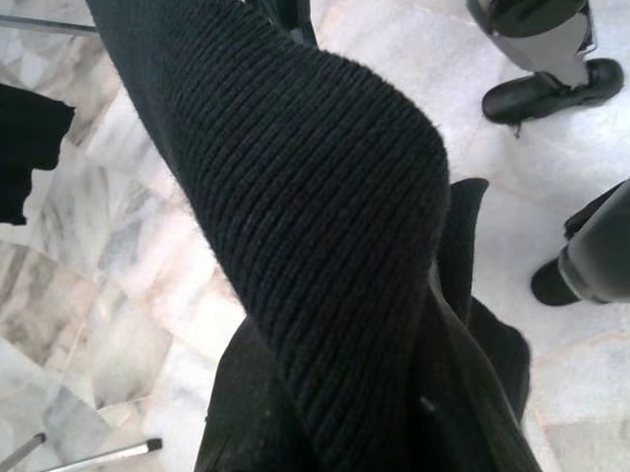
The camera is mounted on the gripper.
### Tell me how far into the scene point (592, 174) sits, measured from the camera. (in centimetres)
67.0cm.

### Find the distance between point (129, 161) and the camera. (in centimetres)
111.4cm.

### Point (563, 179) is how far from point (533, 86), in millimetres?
151mm.

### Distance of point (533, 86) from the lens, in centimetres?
68.4cm.

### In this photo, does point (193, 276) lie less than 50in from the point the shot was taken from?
Yes.

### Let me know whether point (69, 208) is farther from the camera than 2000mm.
No.

